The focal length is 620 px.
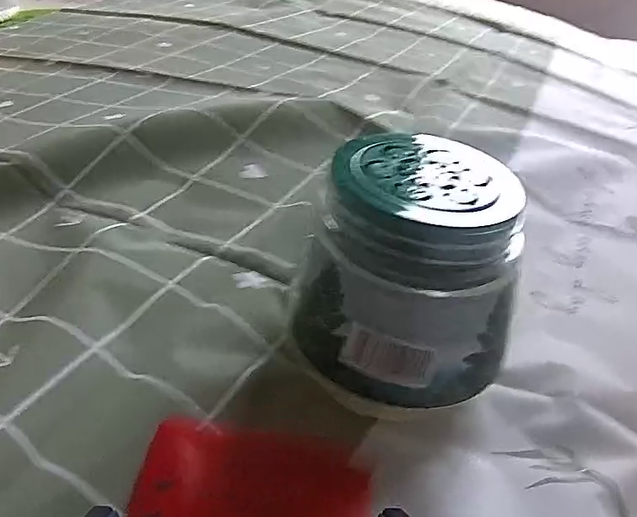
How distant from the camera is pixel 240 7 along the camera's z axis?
0.733 meters

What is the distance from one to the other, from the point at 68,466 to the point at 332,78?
42.3cm

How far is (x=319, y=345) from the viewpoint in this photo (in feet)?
0.696

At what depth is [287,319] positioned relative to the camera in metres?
0.250

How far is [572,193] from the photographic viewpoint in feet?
1.344

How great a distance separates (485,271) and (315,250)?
0.185 ft

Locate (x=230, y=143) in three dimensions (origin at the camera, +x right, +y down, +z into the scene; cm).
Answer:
(-5.1, -6.9, 37.0)

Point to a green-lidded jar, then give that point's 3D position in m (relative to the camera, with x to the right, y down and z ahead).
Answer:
(414, 300), at (0.029, 0.012, 0.192)

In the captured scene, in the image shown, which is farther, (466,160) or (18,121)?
(18,121)

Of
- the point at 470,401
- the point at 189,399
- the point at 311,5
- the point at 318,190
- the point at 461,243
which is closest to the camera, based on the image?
the point at 461,243

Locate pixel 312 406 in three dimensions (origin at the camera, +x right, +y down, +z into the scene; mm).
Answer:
(-2, 51, 215)

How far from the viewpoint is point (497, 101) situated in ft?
1.823

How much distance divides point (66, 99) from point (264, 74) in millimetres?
168

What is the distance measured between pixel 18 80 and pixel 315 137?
0.815 feet

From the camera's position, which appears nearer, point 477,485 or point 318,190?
point 477,485

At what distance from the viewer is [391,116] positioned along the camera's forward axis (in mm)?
453

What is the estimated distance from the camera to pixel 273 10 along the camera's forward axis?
731 mm

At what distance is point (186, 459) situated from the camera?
0.180 meters
